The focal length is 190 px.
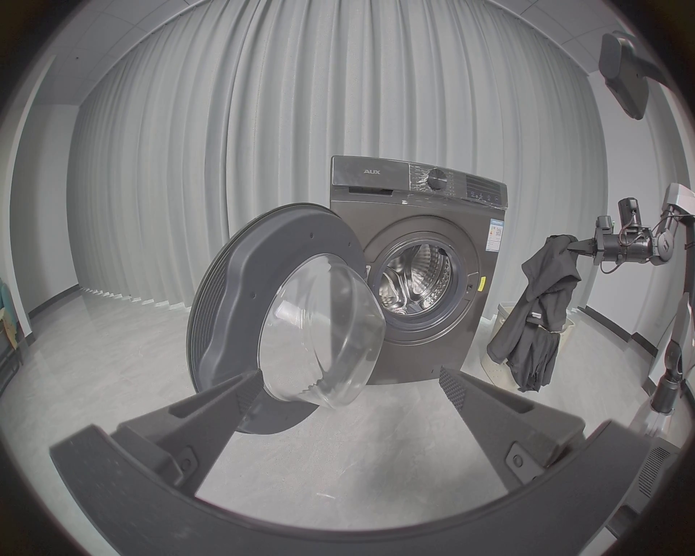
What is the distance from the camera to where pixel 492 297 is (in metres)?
1.16

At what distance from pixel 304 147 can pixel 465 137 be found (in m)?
0.92

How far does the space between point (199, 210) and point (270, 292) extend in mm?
1156

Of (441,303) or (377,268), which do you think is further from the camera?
(441,303)

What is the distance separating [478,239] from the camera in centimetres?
53.6

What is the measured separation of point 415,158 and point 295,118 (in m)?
0.69

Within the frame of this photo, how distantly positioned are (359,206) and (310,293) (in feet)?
1.05

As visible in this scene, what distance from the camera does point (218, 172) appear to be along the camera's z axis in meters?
0.86

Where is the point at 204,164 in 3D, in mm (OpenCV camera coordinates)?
(-846, -667, 838)

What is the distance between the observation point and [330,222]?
1.054 ft

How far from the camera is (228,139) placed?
799 mm

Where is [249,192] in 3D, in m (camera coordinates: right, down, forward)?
(-0.548, -0.471, 0.925)

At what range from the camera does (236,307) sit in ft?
0.63

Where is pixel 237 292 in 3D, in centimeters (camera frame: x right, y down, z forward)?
(-12.4, 1.8, 19.3)

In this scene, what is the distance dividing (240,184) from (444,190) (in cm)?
102.1

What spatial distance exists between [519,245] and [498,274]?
27.8cm

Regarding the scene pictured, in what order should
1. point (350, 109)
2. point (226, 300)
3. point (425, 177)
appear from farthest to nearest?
point (350, 109) → point (425, 177) → point (226, 300)

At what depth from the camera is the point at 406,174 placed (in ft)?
1.53

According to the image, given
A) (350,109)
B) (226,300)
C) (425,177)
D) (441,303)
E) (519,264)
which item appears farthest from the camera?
(519,264)

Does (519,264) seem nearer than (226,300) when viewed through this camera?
No

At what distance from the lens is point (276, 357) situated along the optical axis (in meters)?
0.24

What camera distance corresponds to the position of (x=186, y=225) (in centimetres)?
96.3

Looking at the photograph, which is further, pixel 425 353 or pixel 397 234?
pixel 425 353
